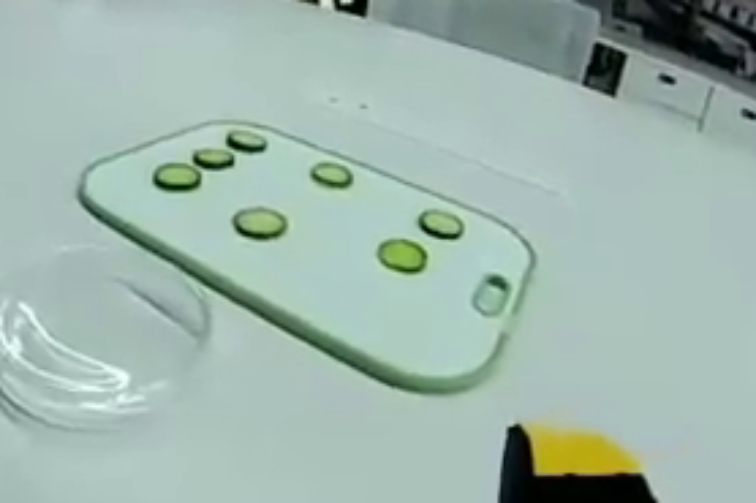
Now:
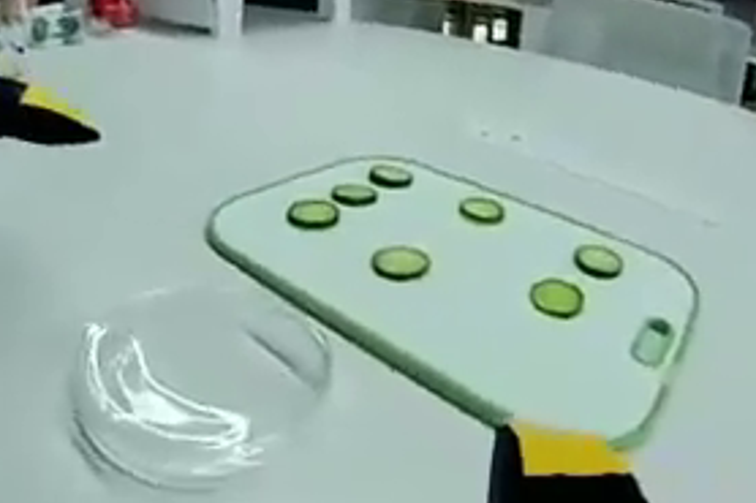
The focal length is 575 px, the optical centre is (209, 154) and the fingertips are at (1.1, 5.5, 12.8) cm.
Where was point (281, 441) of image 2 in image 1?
[170, 388]
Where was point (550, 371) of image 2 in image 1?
[398, 319]
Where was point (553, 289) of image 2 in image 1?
[399, 248]
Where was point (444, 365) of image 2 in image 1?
[308, 316]
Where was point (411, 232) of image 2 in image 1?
[268, 194]
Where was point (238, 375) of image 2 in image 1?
[126, 326]
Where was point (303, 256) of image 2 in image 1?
[168, 216]
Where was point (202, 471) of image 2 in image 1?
[102, 415]
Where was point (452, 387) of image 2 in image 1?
[321, 336]
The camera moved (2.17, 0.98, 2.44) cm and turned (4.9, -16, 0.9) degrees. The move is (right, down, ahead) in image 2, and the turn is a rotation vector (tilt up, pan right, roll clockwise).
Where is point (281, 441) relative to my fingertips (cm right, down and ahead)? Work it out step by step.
Match in image 1: (170, 388)
Lens distortion: too large to triangulate
Depth by eye ≈ 20.2 cm
Right of the camera ≈ 2.8 cm
Down from the camera ≈ 11.2 cm
From the fingertips = (right, down, depth) - fingertips = (2.8, 11.2, 20.2) - (1.1, 5.5, 12.8) = (1.7, 5.7, 7.4) cm
Between the fingers? no
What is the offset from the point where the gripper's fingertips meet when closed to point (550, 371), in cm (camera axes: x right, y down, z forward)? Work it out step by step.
Match in image 1: (398, 319)
Lens distortion: too large to triangulate
Depth by eye ≈ 21.4 cm
Right of the camera ≈ 15.5 cm
Down from the camera ≈ 9.8 cm
From the fingertips = (right, down, depth) - fingertips = (15.5, 9.8, 21.4) - (1.1, 5.5, 12.8) = (14.4, 4.3, 8.6) cm
Between the fingers? no
